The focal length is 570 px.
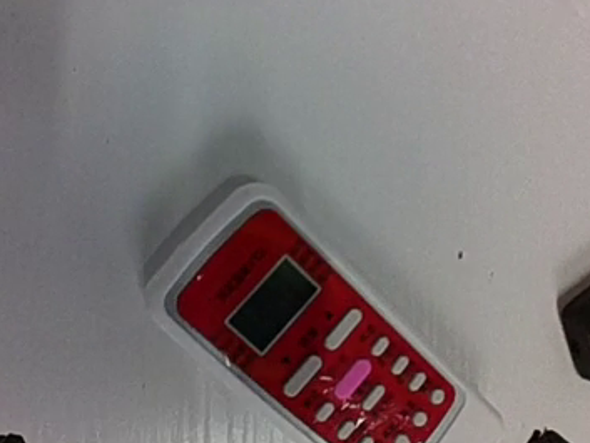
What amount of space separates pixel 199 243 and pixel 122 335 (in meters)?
0.039

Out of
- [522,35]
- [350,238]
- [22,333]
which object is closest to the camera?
[22,333]

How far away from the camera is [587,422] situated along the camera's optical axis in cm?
22.5

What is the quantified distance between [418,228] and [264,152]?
2.44 inches

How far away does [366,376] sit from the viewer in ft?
0.575

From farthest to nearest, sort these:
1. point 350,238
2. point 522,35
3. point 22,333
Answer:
point 522,35
point 350,238
point 22,333

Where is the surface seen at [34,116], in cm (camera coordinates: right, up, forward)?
(-8.2, 3.2, 16.4)

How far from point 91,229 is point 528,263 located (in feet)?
0.542

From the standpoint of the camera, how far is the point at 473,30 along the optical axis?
0.216m

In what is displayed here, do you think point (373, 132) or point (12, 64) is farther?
point (373, 132)

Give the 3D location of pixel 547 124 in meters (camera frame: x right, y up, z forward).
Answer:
(0.108, 0.040, 0.225)

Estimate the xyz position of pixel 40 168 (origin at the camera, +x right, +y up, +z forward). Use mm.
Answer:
(-79, 16, 164)

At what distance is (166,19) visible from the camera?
0.178m

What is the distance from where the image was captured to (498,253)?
213mm

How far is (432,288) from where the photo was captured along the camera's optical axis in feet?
0.664

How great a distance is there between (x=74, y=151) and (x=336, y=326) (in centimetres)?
9.8

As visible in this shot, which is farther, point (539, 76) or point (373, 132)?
point (539, 76)

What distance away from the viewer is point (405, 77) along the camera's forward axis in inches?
8.04

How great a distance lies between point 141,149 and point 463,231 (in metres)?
0.120

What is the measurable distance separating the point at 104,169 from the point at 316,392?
0.095 m

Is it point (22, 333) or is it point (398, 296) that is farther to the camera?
point (398, 296)

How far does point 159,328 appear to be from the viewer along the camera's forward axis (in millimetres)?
173

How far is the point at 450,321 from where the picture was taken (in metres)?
0.204
